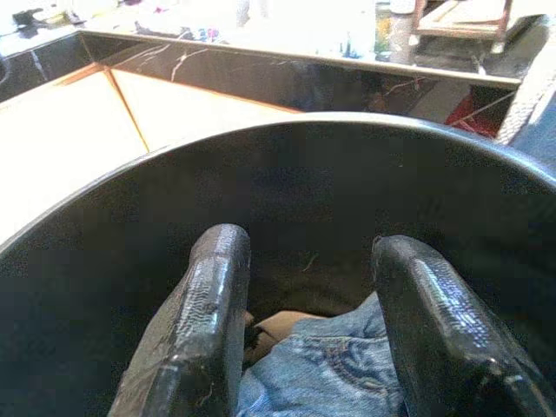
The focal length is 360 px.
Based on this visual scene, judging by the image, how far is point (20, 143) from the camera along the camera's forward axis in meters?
0.99

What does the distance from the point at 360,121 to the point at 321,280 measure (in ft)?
0.51

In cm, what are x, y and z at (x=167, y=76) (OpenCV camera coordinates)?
(-28.0, -32.2, 86.1)

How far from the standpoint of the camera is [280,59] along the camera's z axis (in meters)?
0.57

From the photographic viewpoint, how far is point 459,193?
0.20 meters

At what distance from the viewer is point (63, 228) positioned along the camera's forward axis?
196 millimetres

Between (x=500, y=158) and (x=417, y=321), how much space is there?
13.4cm

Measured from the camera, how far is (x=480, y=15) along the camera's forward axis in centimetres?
43.6

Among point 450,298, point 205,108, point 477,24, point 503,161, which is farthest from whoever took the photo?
point 205,108

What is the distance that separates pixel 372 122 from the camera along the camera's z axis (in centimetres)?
19.6

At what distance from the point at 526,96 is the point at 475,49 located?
0.385 feet

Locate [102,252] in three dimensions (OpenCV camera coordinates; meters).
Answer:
(-0.112, 0.027, 0.220)

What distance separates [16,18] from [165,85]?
0.75 m

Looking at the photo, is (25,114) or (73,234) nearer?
(73,234)

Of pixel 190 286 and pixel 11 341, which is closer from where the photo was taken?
pixel 190 286

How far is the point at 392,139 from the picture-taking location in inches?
7.82

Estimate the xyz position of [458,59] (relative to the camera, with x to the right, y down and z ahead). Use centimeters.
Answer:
(20.6, -17.4, 41.0)

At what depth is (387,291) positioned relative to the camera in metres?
0.09

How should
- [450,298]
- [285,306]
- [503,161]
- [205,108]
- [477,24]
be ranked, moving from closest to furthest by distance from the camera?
[450,298] < [503,161] < [285,306] < [477,24] < [205,108]

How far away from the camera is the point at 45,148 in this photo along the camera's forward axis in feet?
3.43

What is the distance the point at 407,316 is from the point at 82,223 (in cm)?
19.1

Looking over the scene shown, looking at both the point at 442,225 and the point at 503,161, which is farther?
the point at 442,225
